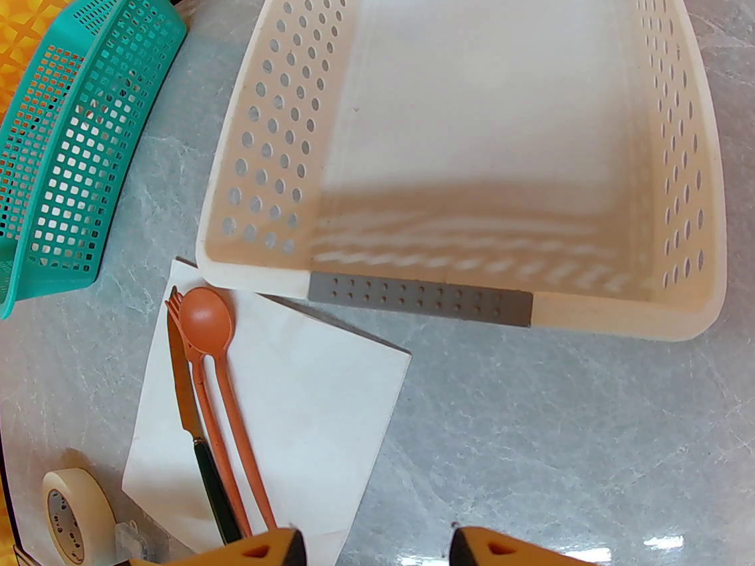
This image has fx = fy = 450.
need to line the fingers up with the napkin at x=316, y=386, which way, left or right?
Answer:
left
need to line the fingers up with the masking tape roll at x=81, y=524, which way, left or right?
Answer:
left
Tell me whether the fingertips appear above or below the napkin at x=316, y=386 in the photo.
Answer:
below
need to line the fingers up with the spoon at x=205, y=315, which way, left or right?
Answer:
left
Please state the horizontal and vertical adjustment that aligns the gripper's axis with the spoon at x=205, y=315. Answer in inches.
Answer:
left: 4.1; down: 1.7
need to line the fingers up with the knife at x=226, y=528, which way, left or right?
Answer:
left
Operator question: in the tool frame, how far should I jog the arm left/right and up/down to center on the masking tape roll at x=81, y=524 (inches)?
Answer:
left: 10.3; down: 8.9
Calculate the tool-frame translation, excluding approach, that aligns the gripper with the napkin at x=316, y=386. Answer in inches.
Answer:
left: 1.2; down: 2.7
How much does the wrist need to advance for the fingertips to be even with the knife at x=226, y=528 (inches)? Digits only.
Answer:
4.3
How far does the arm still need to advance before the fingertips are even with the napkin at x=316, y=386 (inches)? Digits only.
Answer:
5.8
